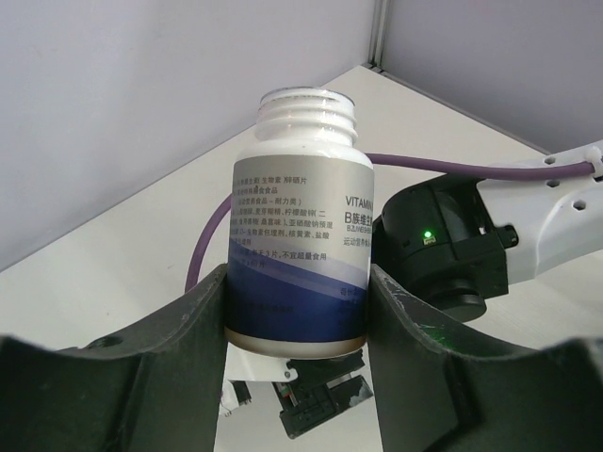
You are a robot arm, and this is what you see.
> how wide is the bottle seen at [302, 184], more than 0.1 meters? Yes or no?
no
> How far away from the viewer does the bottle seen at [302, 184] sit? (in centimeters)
11.1 centimeters
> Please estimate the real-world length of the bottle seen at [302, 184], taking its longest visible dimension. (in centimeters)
8.5 centimeters
